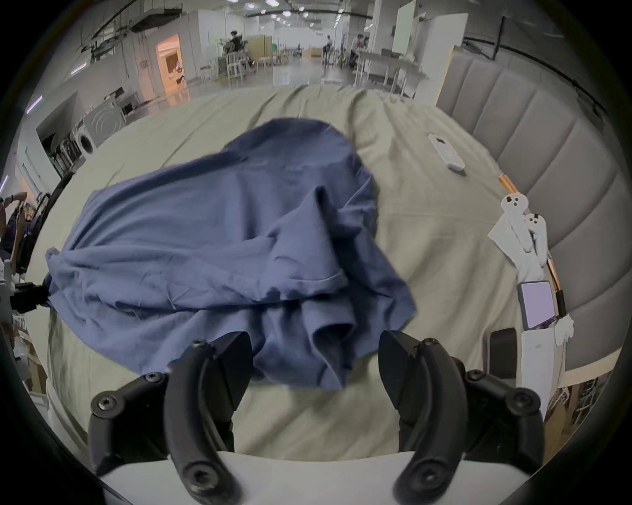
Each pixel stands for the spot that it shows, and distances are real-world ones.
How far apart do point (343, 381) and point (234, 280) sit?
0.141 m

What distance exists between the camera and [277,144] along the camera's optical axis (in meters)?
0.248

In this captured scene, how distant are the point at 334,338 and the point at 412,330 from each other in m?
0.073

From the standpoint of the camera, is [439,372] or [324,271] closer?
[439,372]

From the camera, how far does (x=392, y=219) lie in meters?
0.208

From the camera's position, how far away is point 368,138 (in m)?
0.303

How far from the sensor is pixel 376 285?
0.521 feet

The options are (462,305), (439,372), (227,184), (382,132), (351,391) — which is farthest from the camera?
(382,132)

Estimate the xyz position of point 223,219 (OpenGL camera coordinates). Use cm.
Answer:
(-10.6, 3.8, -19.4)

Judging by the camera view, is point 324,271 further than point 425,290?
No

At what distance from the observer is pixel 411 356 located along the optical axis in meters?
0.081

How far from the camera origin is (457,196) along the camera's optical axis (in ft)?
0.797

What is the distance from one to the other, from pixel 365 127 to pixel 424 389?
16.96 inches

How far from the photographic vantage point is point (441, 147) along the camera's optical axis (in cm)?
31.4

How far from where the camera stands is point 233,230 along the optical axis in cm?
18.4

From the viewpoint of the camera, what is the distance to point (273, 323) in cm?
17.2

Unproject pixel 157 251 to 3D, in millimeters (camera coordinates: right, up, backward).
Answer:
(-185, 1, -166)

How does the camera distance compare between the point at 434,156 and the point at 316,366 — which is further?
the point at 434,156

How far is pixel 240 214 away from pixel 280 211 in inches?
1.78

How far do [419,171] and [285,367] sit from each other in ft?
1.077

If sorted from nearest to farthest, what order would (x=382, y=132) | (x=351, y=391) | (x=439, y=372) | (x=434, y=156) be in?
(x=439, y=372), (x=351, y=391), (x=434, y=156), (x=382, y=132)

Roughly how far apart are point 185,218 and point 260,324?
0.158 m

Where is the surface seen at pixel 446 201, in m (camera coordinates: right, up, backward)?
(0.198, 0.078, -0.233)
